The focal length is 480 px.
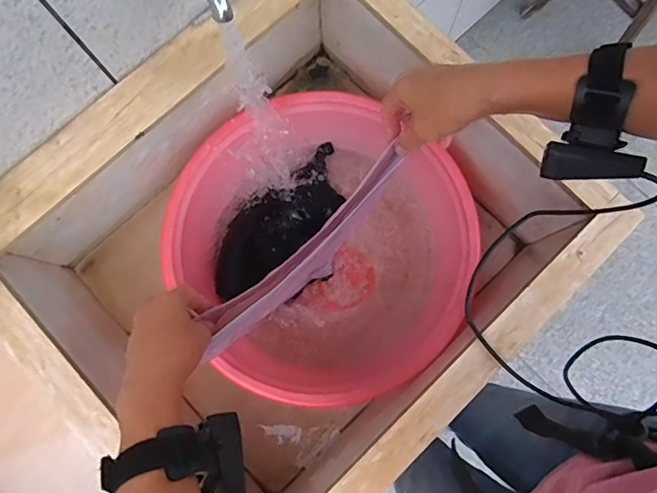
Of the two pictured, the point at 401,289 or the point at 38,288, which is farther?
the point at 401,289

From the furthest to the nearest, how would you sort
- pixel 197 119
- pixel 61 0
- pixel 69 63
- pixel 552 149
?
1. pixel 197 119
2. pixel 69 63
3. pixel 61 0
4. pixel 552 149

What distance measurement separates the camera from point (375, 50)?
2.114ft

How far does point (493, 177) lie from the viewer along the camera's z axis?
0.654 m

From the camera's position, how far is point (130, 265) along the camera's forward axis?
76.1 cm

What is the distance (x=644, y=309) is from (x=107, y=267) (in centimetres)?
131.1

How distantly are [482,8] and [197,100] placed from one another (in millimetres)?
1307

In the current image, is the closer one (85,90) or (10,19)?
(10,19)

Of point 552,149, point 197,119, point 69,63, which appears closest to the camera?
point 552,149

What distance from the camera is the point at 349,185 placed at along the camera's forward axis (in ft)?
2.402

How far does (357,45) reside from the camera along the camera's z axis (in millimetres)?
674

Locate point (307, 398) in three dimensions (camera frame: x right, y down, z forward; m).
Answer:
(-0.025, 0.180, 0.575)

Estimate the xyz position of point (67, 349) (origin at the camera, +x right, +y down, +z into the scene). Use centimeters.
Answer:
(-28.1, 11.1, 52.2)

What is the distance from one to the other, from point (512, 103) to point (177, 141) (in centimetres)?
45.8

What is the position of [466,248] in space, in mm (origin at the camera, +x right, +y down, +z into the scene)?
(176, 2, 611)

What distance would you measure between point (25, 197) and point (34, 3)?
0.210 metres

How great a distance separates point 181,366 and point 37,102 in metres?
0.324

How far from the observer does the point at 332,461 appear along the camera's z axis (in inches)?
26.01

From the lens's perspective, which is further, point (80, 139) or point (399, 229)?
point (399, 229)

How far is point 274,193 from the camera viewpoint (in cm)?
70.8

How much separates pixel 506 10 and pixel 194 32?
116.6cm

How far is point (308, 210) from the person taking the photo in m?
0.708

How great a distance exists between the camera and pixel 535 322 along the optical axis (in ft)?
1.680
